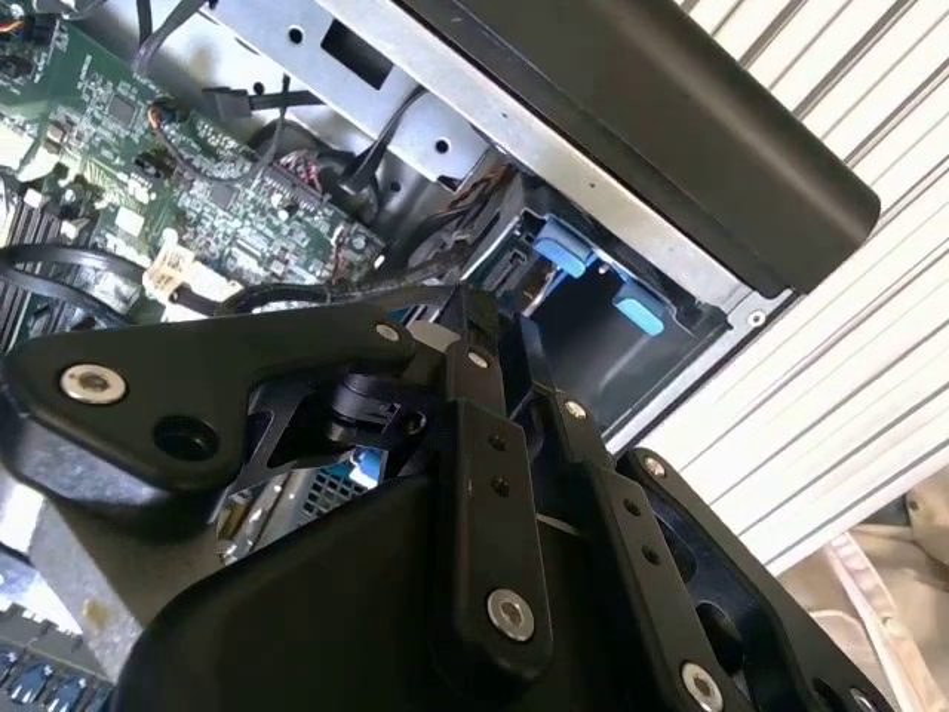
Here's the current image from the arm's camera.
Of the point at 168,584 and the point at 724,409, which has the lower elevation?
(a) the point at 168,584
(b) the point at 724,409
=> (b) the point at 724,409
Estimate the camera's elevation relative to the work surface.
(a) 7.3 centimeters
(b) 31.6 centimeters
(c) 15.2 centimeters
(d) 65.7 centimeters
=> (b) 31.6 centimeters
